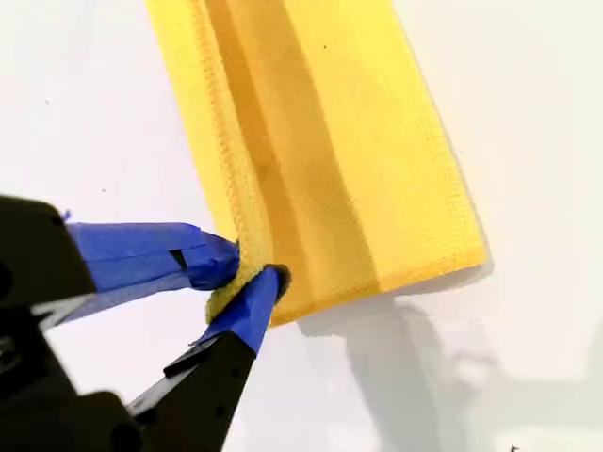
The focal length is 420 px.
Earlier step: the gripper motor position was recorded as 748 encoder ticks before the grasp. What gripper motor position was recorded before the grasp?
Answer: The recorded gripper motor position was 748 encoder ticks.
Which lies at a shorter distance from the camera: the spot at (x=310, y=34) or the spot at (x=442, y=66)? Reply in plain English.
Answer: The spot at (x=310, y=34) and the spot at (x=442, y=66) differ in depth, and the closer of them is the spot at (x=442, y=66).
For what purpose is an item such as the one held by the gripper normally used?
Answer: Wiping or drying surfaces
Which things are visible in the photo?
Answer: The photo shows a yellow cloth, a black gripper with blue-covered fingertips, and a white surface.
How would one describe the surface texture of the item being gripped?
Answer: A fine woven or ribbed texture
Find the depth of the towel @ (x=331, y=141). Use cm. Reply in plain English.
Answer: Seen from the camera, the towel @ (x=331, y=141) lies at a depth of 18.7 cm.
